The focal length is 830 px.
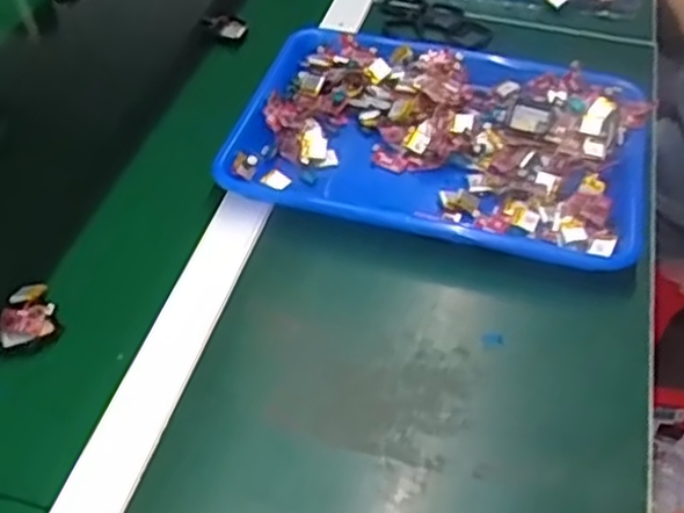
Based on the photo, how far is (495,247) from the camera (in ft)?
2.061

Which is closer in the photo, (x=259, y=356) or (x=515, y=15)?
(x=259, y=356)

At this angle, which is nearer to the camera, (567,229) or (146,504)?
(146,504)

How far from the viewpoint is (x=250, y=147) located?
0.704 meters

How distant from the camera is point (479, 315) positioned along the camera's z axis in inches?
23.60

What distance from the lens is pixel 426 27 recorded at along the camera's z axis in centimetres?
85.7

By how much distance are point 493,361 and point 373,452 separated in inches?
4.39

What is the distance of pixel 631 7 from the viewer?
2.838 feet

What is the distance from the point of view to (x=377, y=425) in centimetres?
52.4

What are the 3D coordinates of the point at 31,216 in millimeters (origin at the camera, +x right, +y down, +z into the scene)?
(-524, -68, 1400)

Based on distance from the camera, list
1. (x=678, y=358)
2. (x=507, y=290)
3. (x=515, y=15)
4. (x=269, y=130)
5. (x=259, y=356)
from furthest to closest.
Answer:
1. (x=678, y=358)
2. (x=515, y=15)
3. (x=269, y=130)
4. (x=507, y=290)
5. (x=259, y=356)

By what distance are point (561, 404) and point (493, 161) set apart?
239mm

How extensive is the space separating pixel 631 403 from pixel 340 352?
18.8 centimetres

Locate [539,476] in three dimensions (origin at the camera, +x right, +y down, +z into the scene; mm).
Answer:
(119, 132, 503)

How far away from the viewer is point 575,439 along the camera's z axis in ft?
1.696

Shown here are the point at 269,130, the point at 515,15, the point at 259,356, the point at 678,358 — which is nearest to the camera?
the point at 259,356

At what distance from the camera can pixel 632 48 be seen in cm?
85.2

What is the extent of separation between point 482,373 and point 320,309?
0.120 m

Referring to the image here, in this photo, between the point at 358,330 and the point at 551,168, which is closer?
the point at 358,330

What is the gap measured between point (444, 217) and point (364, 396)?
18.2cm

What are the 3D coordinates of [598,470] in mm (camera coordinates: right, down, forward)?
(153, 128, 499)

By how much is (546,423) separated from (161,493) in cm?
24.1

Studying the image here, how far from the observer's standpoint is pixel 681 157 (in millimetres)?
992
